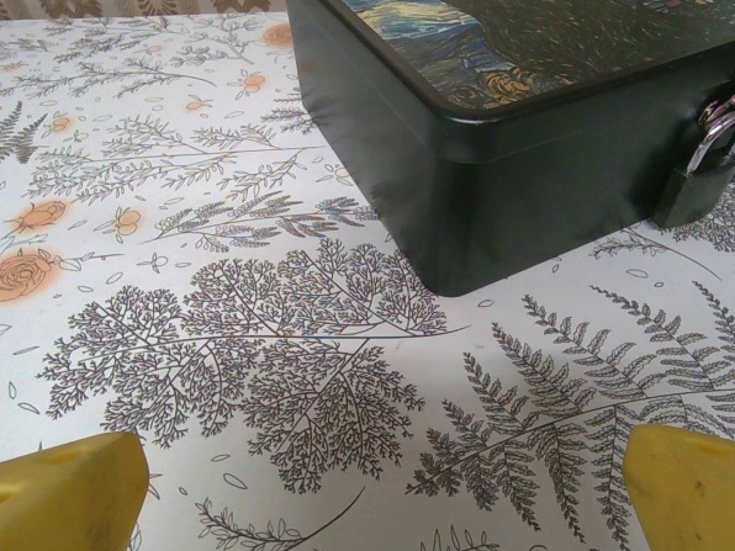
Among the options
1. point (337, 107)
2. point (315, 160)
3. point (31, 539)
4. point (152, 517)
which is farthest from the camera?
point (315, 160)

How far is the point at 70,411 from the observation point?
0.571 feet

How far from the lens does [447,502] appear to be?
14.9 cm

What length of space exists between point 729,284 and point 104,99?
35.6cm

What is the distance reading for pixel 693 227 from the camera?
0.216 meters

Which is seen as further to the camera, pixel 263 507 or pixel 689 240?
pixel 689 240

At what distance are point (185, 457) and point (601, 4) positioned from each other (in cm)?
21.6

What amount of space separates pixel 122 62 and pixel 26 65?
68 millimetres

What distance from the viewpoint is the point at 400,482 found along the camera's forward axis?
154 millimetres

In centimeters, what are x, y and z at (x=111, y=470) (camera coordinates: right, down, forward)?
(-4.4, 3.4, 8.4)

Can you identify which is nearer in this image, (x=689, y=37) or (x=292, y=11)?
(x=689, y=37)

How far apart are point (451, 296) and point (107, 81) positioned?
10.90 inches

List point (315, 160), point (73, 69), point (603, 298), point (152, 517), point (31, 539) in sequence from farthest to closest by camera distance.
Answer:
point (73, 69) → point (315, 160) → point (603, 298) → point (152, 517) → point (31, 539)

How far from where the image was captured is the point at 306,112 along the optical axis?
0.287 metres

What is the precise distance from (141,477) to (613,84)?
0.524ft

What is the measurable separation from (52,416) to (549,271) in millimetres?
199

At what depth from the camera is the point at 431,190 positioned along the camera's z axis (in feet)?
0.528

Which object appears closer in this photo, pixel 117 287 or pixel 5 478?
pixel 5 478

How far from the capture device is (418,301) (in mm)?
198

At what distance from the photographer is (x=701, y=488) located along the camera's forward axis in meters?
0.072

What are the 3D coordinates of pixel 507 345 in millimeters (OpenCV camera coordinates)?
(53, 27, 183)

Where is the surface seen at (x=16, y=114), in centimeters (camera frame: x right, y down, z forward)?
(-21.7, -10.0, 29.9)

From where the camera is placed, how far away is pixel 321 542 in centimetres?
14.4
